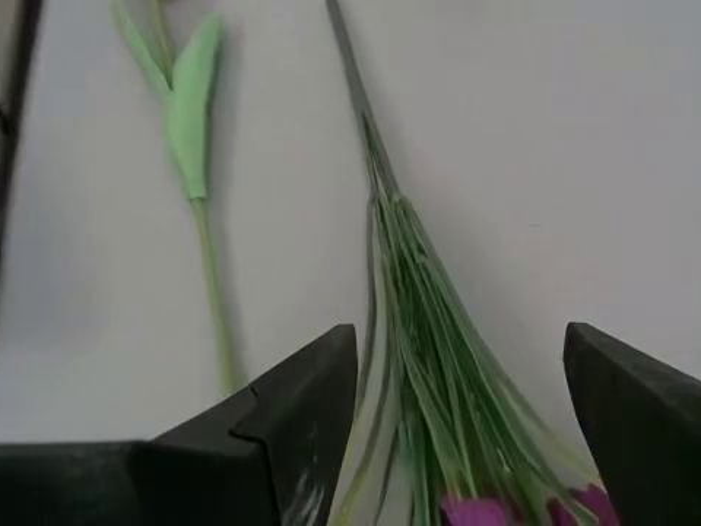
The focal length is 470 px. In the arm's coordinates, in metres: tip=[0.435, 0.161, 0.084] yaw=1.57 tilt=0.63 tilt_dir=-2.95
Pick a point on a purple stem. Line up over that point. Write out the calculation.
Purple stem: at (419, 364)
Going straight down, the gripper lands at: (472, 363)
Error right in the picture ≈ -0.021 m
Error up in the picture ≈ 0.000 m
Picture right, in the arm's axes = (cos(yaw), sin(yaw)) = (cos(1.57), sin(1.57)) = (0.001, 1.000)
Picture up, in the arm's axes = (-sin(yaw), cos(yaw)) = (-1.000, 0.001)
Move = error right * picture right + error up * picture up = -0.021 * (0.001, 1.000) + 0.000 * (-1.000, 0.001) = (0.000, -0.021) m
Target = tip + move = (0.435, 0.161) + (0.000, -0.021) = (0.435, 0.140) m
Length of the move = sqrt(0.000^2 + (-0.021)^2) = 0.021 m
Lined up before the move (within 0.02 m)? 0.021 >= 0.02, so no
